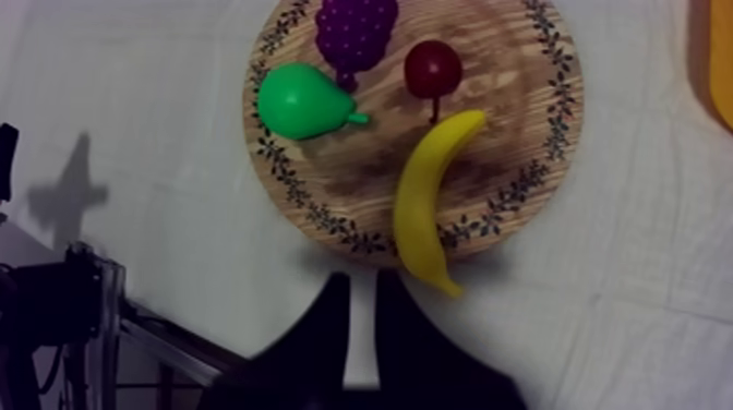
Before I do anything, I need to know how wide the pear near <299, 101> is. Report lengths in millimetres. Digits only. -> 70
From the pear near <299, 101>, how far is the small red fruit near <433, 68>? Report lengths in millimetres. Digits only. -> 107
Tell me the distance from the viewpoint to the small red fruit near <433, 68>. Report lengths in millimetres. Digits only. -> 312
